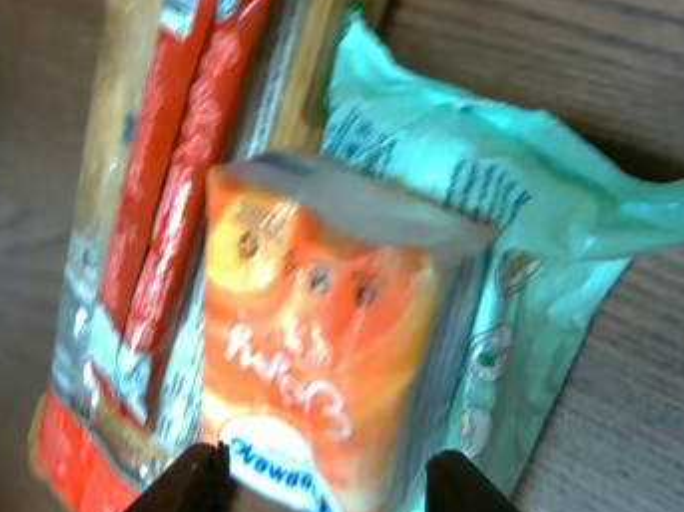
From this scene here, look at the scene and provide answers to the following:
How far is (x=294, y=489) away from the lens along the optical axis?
5.32 inches

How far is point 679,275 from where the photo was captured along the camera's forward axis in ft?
0.435

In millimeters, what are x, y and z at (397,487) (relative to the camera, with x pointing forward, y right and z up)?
(128, 11, -45)

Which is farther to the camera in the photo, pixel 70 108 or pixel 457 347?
pixel 70 108

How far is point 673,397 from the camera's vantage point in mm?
137

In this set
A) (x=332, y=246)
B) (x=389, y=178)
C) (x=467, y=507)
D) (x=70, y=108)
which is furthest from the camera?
(x=70, y=108)

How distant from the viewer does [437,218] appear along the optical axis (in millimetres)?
117

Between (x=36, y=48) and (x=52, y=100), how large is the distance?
22 mm

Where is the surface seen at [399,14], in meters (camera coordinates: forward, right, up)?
(0.158, 0.014, 0.059)

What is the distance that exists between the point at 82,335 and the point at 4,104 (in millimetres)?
126

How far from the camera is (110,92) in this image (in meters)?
0.179

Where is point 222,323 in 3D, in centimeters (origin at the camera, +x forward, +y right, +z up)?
(12.7, -2.4, -1.3)

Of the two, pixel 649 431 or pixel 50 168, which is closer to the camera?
pixel 649 431

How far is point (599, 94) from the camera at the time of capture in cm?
13.5

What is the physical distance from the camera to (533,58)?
142 mm

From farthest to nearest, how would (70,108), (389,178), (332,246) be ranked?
(70,108) > (389,178) > (332,246)

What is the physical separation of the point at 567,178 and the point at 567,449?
71 millimetres

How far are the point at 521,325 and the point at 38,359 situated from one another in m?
0.238

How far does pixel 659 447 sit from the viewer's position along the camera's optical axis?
140 mm

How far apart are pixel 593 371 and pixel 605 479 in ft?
0.083

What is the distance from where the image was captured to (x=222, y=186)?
119 millimetres

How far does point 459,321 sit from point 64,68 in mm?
196
